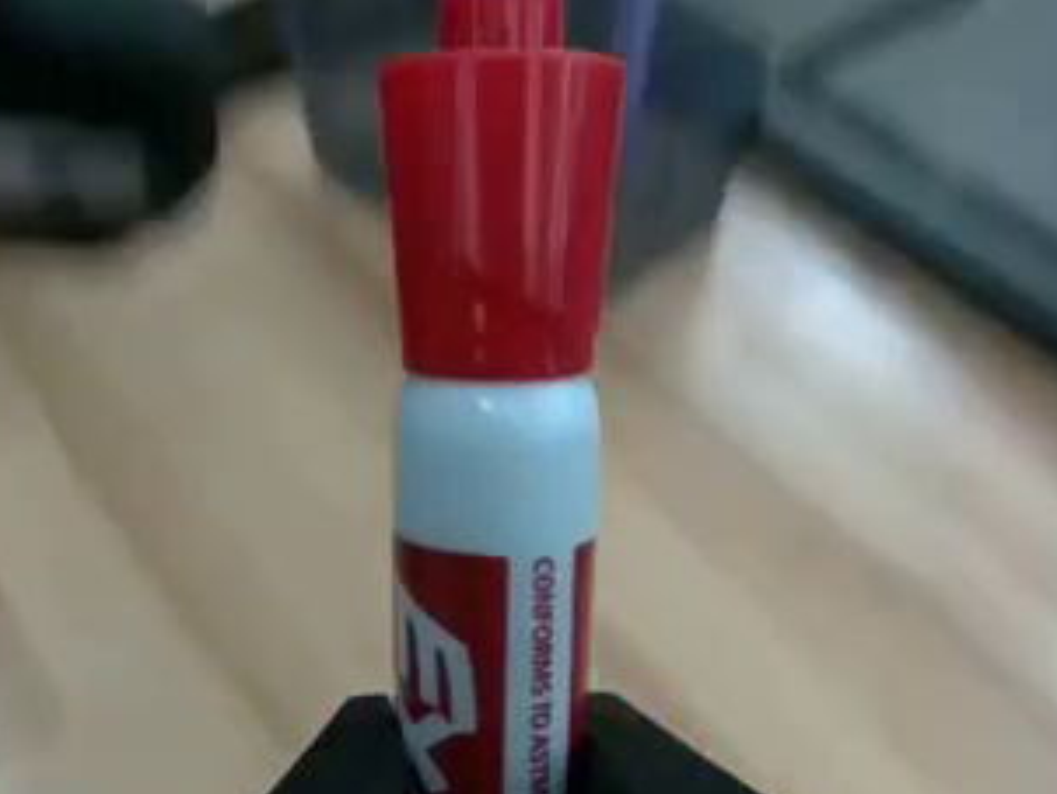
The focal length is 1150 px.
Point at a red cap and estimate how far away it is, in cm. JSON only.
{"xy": [502, 222], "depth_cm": 8.3}
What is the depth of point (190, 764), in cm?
39.2
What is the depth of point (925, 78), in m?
1.925
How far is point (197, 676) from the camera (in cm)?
41.2
